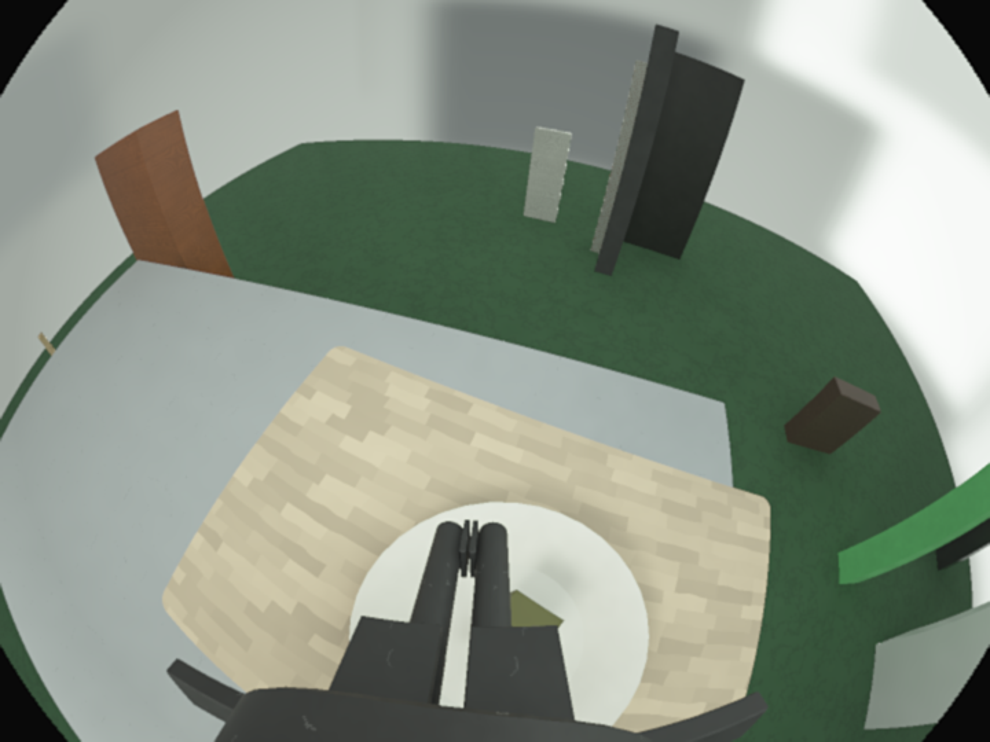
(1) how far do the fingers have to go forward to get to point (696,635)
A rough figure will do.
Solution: Roughly 3 inches
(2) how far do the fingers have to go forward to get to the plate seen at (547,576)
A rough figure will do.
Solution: Roughly 5 inches
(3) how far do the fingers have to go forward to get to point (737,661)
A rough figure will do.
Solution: Roughly 2 inches
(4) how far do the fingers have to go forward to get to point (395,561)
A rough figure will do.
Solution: Roughly 5 inches
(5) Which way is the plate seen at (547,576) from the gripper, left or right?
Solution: Right
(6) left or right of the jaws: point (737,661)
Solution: Right
